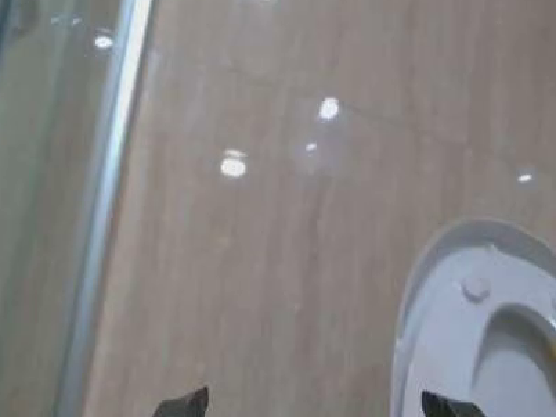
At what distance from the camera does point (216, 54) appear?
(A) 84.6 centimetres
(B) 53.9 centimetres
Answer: A
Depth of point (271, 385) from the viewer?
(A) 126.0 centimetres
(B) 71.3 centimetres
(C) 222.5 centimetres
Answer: B
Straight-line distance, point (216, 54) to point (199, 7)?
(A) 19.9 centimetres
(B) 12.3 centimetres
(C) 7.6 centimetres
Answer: C
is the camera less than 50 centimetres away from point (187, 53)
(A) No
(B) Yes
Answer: A
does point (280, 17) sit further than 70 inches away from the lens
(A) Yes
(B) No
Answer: B
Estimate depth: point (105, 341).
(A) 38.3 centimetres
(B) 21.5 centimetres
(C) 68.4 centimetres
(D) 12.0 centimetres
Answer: C
